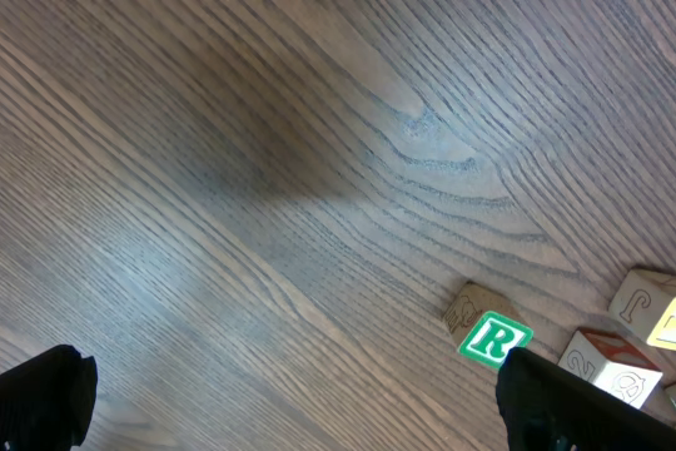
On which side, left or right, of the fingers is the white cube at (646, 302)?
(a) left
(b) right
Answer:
(b)
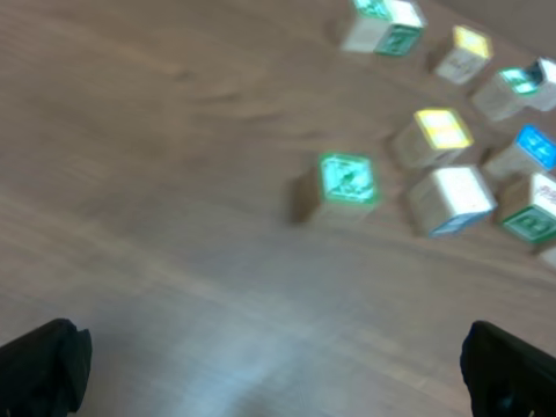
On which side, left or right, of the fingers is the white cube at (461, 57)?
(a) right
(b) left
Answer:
(a)
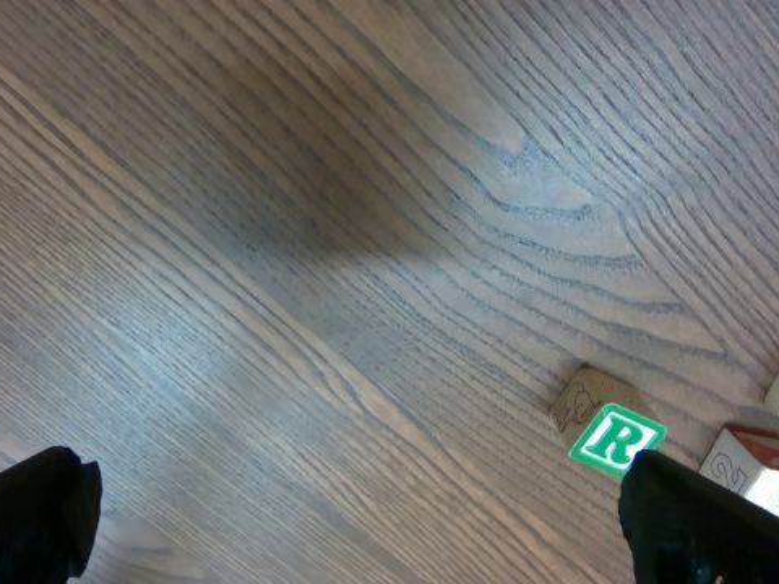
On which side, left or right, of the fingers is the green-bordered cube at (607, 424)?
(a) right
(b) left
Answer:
(a)
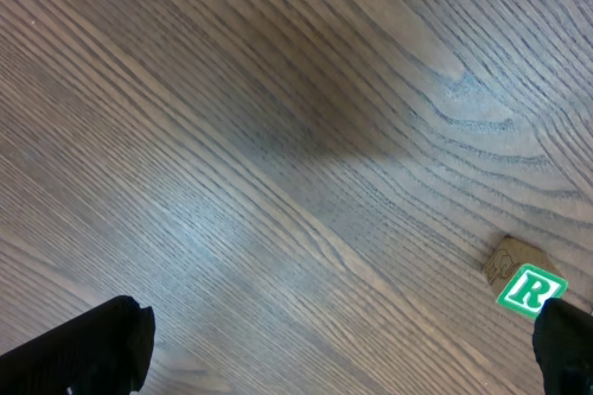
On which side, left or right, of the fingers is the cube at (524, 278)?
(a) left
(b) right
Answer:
(b)
